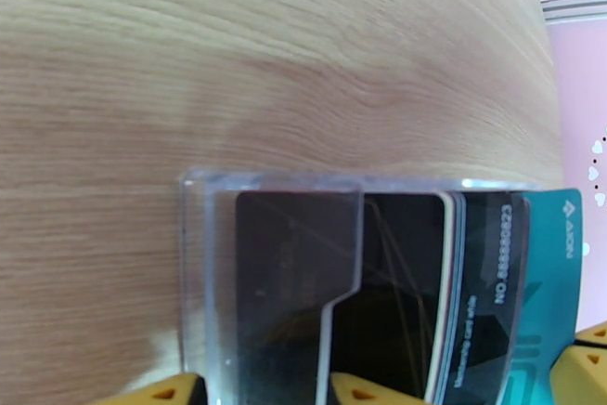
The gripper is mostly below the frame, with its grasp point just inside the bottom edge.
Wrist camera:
In gripper-forward terms, how far away is the teal card from the tips? Roughly is fine. -> 1 cm
How far left/right must the TCP travel to sit in line with the teal card? Roughly is fine. -> 10 cm to the right
